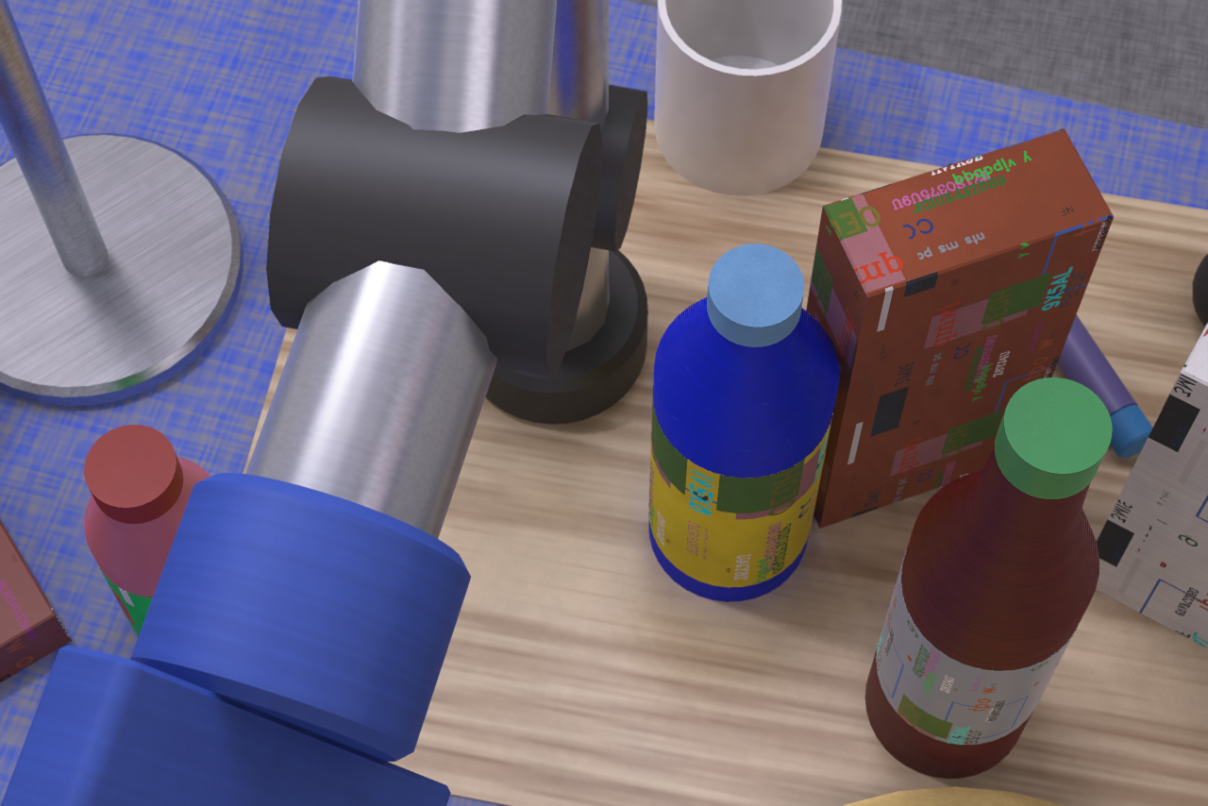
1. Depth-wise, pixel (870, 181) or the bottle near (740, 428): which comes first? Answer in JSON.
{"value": "bottle near (740, 428)"}
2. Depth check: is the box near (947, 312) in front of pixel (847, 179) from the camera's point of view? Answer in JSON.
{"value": true}
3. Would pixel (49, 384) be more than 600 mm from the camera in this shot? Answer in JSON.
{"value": true}
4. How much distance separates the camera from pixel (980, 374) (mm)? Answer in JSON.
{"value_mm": 765}
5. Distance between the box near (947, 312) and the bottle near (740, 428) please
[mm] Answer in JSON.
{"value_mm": 78}
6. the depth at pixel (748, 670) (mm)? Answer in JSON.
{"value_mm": 814}
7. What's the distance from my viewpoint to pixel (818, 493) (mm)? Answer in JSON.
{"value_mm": 823}
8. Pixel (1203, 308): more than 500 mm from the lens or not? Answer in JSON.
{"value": true}
